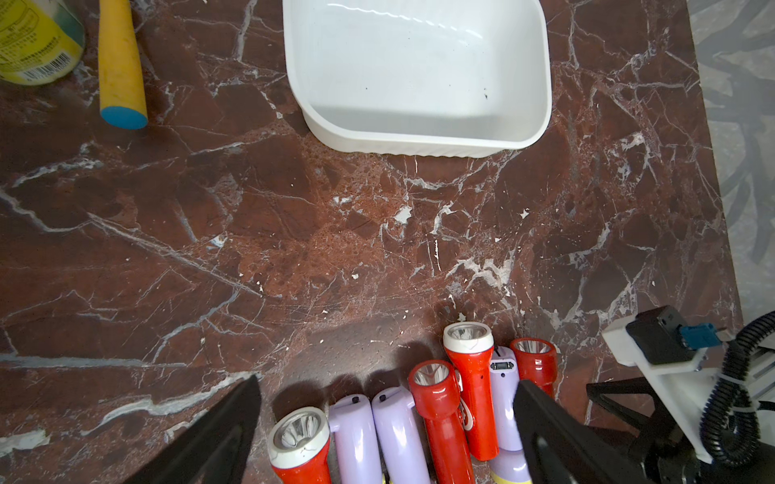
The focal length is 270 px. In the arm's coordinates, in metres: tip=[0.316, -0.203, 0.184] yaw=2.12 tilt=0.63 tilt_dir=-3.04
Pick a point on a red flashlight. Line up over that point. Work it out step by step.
Red flashlight: at (469, 341)
Going straight down, the gripper lands at: (332, 313)
Offset right in the picture: about 0.121 m
Offset up in the picture: about -0.024 m
Picture right, in the arm's axes = (cos(yaw), sin(yaw)) = (cos(2.12), sin(2.12)) = (-0.522, 0.853)
Picture up, in the arm's axes = (-sin(yaw), cos(yaw)) = (-0.853, -0.522)
Move = offset right * picture right + offset up * picture up = 0.121 * (-0.522, 0.853) + (-0.024) * (-0.853, -0.522) = (-0.043, 0.116) m
Target = tip + move = (0.316, -0.203) + (-0.043, 0.116) = (0.273, -0.087) m
Length of the move = sqrt((-0.043)^2 + 0.116^2) = 0.124 m
Lined up before moving (within 0.02 m)? 0.124 >= 0.02, so no
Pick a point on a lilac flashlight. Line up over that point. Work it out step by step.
Lilac flashlight: at (391, 404)
Going straight down, the gripper lands at: (332, 313)
Offset right in the picture: about 0.051 m
Offset up in the picture: about -0.074 m
Picture right, in the arm's axes = (cos(yaw), sin(yaw)) = (cos(2.12), sin(2.12)) = (-0.522, 0.853)
Picture up, in the arm's axes = (-sin(yaw), cos(yaw)) = (-0.853, -0.522)
Move = offset right * picture right + offset up * picture up = 0.051 * (-0.522, 0.853) + (-0.074) * (-0.853, -0.522) = (0.036, 0.082) m
Target = tip + move = (0.316, -0.203) + (0.036, 0.082) = (0.352, -0.121) m
Length of the move = sqrt(0.036^2 + 0.082^2) = 0.090 m
Lined up before moving (within 0.02 m)? 0.090 >= 0.02, so no
